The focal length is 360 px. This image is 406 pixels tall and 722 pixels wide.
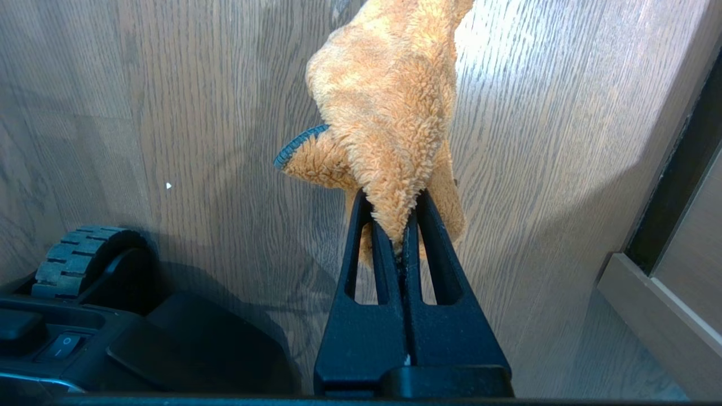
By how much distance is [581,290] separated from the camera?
1.607 ft

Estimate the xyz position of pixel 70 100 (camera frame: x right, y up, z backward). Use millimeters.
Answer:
(-338, 124, -419)

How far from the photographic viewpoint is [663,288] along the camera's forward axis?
40.4cm

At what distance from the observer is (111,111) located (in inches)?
16.61

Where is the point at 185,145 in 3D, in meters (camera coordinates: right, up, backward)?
(-0.210, 0.073, -0.434)

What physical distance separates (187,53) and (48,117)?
20.2 cm

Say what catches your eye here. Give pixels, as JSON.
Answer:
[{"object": "light cloth", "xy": [389, 101]}]

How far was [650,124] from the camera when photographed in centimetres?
38.8

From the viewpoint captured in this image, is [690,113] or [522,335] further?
[522,335]

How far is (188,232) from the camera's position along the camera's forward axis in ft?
1.598

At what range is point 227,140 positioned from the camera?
16.79 inches

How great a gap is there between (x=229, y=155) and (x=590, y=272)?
48.6 cm

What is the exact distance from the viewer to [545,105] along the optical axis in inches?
15.12

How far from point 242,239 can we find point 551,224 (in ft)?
1.302

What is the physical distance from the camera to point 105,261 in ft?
1.378

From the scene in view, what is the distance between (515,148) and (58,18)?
51.1 centimetres

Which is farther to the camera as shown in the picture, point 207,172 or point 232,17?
point 207,172
